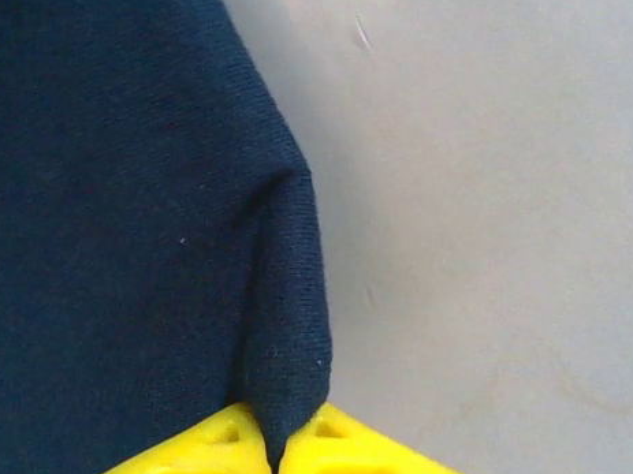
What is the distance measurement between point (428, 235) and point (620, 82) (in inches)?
1.52

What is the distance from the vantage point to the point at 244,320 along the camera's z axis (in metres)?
0.101

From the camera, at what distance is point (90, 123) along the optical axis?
104 millimetres

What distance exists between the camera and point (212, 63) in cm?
9.2

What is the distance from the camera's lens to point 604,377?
4.32 inches

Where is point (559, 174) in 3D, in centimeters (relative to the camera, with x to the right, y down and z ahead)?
(4.1, -1.1, 9.4)

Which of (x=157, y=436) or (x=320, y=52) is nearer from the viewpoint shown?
(x=320, y=52)

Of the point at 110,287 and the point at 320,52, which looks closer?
the point at 320,52

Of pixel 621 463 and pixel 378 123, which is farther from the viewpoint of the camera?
pixel 621 463

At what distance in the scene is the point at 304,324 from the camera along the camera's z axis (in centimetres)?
8.8

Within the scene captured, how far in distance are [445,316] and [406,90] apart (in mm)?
46

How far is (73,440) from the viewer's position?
13.0cm

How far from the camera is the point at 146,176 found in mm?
103

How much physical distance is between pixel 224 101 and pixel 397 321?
56 millimetres

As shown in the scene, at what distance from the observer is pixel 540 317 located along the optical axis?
106 mm

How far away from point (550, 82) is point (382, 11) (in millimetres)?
29

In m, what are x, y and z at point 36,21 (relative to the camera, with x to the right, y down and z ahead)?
(-0.055, -0.042, 0.100)

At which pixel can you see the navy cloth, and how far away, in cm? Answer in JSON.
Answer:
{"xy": [36, 183], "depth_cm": 11.2}
